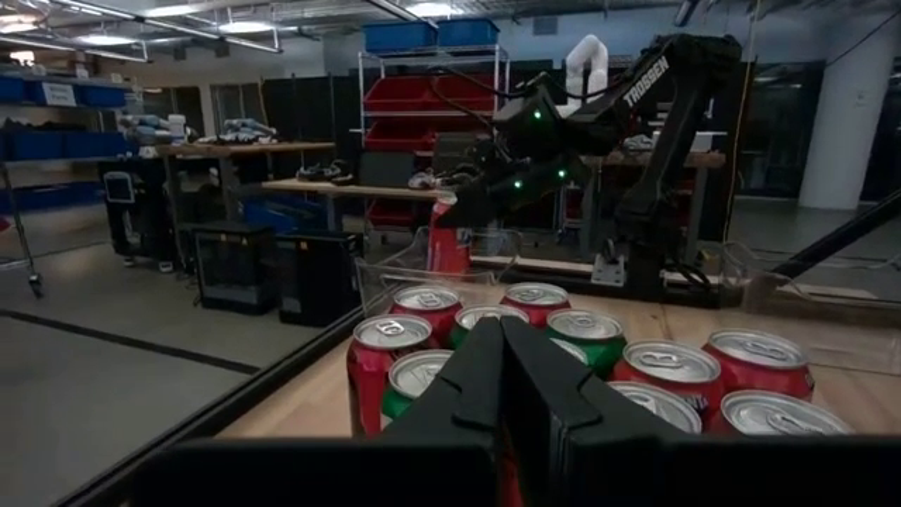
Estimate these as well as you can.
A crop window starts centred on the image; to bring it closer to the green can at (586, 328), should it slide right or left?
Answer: Right
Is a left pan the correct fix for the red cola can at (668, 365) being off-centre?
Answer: No
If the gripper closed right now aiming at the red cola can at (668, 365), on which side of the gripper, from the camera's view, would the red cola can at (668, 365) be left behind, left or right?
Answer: Right
